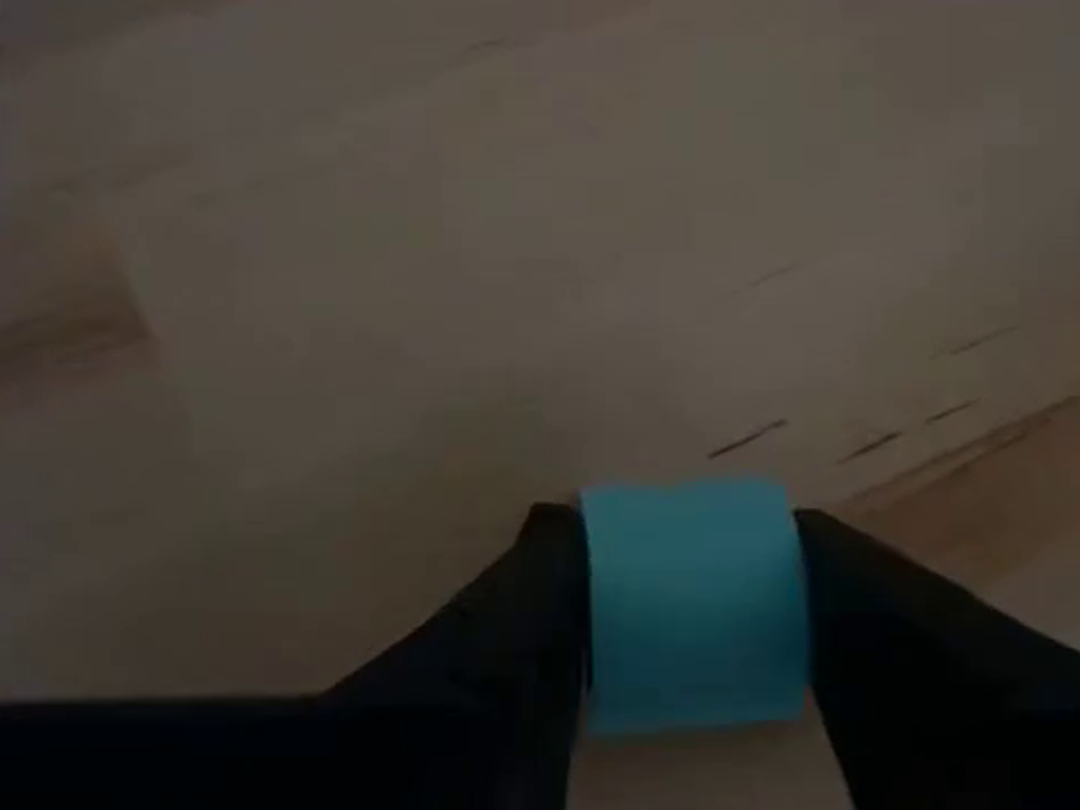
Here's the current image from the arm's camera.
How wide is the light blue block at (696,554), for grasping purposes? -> About 2.7 centimeters.
